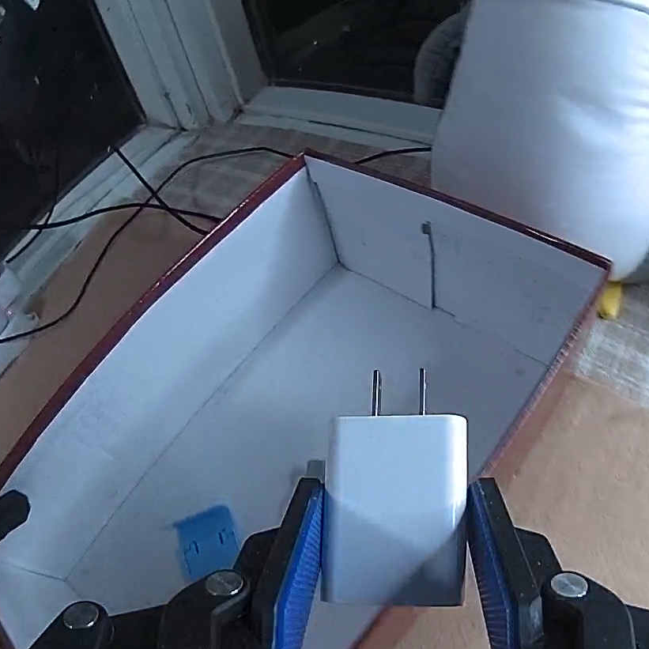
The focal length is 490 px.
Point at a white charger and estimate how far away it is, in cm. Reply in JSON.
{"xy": [394, 503], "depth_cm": 10.9}
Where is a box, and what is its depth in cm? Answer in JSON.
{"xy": [342, 271], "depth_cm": 35.1}
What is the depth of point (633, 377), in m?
0.284
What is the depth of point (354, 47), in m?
0.414
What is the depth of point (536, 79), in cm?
21.4
